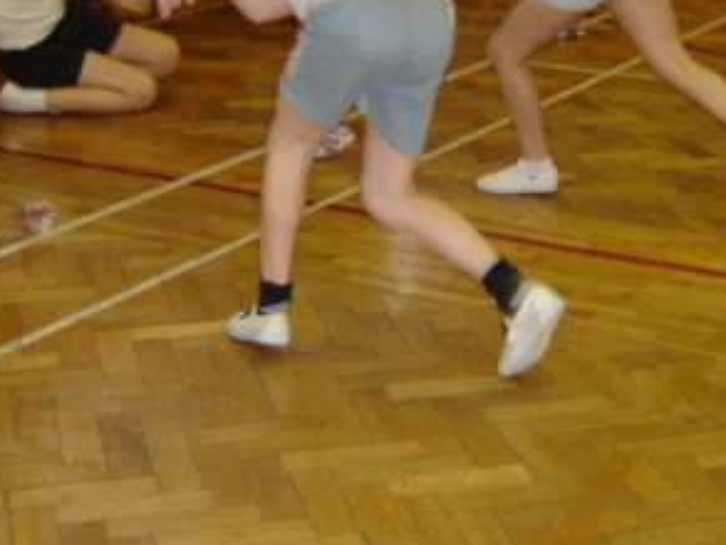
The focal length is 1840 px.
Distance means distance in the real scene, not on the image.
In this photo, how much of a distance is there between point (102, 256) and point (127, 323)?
546mm

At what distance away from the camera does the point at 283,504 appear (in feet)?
11.4

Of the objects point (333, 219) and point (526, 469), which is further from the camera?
point (333, 219)

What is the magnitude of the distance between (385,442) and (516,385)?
0.42 m

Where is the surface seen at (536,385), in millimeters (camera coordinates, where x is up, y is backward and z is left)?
(-247, -4051, -381)

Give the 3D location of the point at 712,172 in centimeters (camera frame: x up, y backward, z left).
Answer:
(32, -579, -111)

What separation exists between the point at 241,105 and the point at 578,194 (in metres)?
1.69

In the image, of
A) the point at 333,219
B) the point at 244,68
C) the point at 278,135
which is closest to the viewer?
the point at 278,135

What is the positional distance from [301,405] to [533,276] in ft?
3.43

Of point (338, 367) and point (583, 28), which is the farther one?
point (583, 28)

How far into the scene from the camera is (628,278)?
4747 millimetres

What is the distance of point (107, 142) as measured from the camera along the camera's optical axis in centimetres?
621

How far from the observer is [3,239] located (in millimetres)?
5131

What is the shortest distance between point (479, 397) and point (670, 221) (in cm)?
147

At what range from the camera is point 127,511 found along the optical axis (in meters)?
3.45

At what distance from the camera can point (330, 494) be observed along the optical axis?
11.5ft

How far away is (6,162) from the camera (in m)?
5.96

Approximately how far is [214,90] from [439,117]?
0.97 meters

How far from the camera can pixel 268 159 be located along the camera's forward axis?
409cm

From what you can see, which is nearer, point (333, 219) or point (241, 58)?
point (333, 219)

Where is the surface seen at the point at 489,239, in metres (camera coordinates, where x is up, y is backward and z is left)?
(0.09, -5.08, -0.35)

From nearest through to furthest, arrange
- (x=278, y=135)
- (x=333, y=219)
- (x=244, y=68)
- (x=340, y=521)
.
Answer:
1. (x=340, y=521)
2. (x=278, y=135)
3. (x=333, y=219)
4. (x=244, y=68)

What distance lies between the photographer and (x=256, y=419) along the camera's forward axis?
12.7 feet
